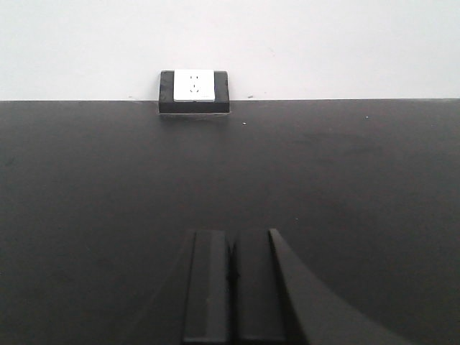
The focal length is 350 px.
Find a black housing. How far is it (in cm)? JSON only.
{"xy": [166, 93], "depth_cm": 73.9}
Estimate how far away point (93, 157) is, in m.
0.542
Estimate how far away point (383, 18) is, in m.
0.772
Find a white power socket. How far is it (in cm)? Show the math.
Position in the image: (192, 85)
Opposite edges: (174, 85), (214, 85)
Span in pixels = 214 − 174 = 40 px
Actual span ≈ 8.4 cm
Distance from the camera = focal length × actual span ÷ span in pixels = 350 × 8.4 ÷ 40 = 73.5 cm
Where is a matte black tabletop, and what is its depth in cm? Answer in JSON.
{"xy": [345, 165], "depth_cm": 54.1}
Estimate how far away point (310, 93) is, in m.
0.834
